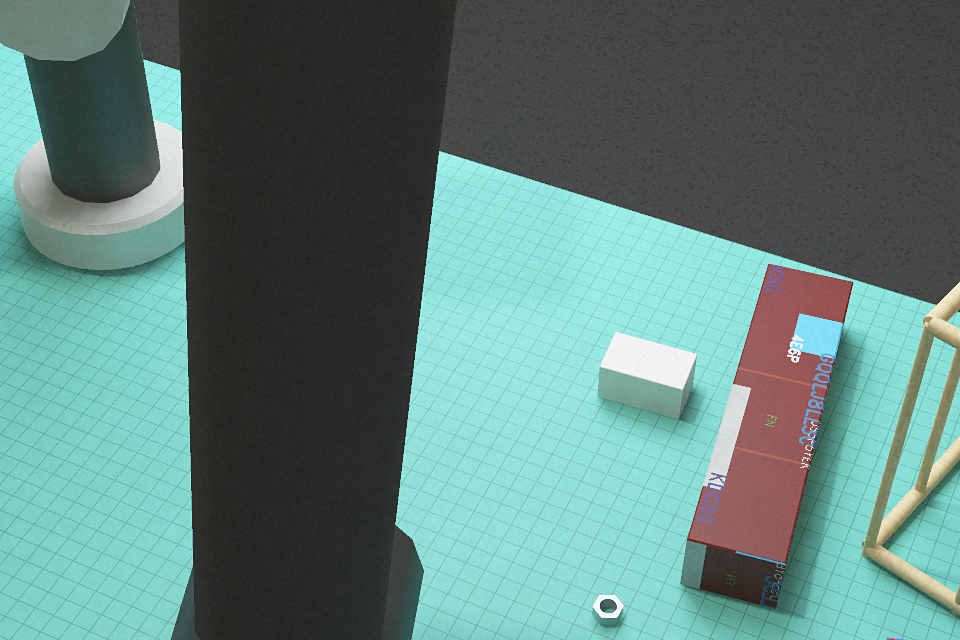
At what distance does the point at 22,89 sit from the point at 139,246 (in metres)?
0.197

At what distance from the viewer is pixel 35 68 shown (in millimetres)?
897

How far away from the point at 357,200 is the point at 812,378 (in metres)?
0.468

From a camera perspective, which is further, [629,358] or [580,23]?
[580,23]

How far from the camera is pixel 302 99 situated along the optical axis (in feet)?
1.363

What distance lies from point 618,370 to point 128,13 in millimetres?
322

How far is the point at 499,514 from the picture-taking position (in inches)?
33.24

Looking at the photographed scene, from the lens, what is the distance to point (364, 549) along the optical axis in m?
0.568

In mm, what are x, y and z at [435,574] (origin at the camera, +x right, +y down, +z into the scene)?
(-22, 124, 818)

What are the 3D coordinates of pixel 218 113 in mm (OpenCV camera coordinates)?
(-67, -53, 429)

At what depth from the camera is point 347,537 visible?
553 mm

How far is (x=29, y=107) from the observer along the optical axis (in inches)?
42.26

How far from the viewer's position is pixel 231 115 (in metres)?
0.427

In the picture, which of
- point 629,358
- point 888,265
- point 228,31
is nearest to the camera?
point 228,31

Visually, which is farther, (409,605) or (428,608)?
(428,608)

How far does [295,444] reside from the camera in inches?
20.11

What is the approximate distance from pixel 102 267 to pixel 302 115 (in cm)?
56.9
